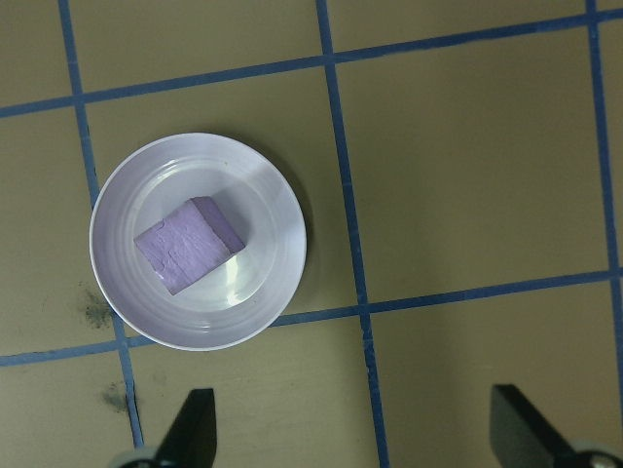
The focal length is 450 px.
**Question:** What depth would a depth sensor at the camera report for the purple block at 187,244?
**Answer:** 0.392 meters

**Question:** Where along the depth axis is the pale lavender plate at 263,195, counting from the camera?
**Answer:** 0.423 meters

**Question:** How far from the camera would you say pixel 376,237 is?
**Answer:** 0.428 meters

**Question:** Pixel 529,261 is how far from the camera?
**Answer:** 0.427 meters

